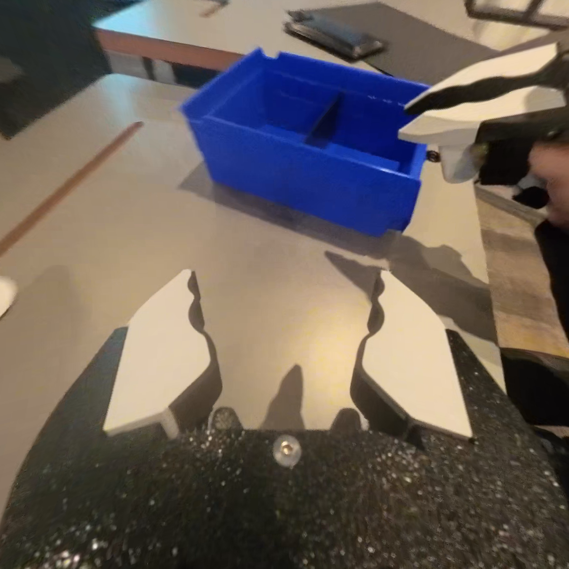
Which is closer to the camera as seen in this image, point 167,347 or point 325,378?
point 167,347

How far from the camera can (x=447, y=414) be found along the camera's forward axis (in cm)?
6.0

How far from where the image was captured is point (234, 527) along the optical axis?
40 mm

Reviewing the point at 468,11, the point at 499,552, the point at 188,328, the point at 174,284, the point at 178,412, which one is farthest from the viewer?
the point at 468,11

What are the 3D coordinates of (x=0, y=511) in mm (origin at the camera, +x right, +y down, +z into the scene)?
(-214, 171, 180)

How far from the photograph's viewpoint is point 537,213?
137.2 cm

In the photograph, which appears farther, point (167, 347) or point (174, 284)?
point (174, 284)

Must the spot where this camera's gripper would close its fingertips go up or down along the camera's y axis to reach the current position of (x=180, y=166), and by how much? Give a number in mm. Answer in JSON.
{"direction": "up", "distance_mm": 180}

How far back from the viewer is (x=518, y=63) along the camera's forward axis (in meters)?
0.17

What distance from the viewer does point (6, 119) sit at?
0.62m

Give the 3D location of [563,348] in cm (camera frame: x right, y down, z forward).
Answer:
(113.8, 26.1, 97.5)

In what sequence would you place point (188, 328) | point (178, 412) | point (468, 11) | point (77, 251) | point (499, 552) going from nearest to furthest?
point (499, 552) < point (178, 412) < point (188, 328) < point (77, 251) < point (468, 11)

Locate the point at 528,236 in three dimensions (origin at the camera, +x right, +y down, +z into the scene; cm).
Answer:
(132.4, -26.1, 129.3)

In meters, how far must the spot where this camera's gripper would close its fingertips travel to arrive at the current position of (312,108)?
0.38

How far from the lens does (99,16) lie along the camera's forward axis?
43.69 inches

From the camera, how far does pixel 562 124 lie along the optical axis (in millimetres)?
140

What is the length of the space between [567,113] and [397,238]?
192 millimetres

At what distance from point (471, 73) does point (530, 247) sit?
157.0 centimetres

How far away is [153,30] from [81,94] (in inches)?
7.55

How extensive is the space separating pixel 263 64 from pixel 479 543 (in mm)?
522

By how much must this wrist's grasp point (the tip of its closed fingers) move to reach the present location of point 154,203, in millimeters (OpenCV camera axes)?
(-186, -107, 197)

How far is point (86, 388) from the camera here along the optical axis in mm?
65

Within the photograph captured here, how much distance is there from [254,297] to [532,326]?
4.396ft

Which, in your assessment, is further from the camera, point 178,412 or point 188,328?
point 188,328

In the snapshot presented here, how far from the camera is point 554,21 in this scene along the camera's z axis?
1.55 metres

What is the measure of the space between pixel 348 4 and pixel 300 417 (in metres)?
0.95

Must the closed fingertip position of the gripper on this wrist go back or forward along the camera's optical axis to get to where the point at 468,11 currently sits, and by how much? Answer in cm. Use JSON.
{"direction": "forward", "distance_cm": 151.4}
